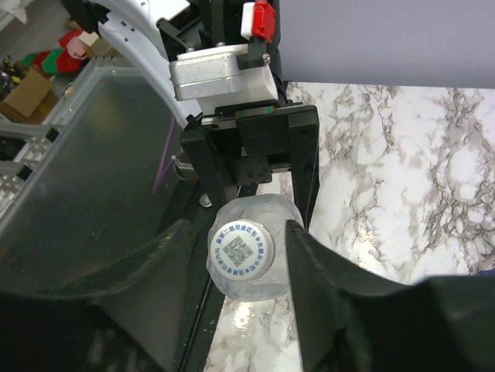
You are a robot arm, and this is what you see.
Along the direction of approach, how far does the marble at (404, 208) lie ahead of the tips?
~21.3 cm
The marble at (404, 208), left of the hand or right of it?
right
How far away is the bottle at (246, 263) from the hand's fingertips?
~2.5 cm
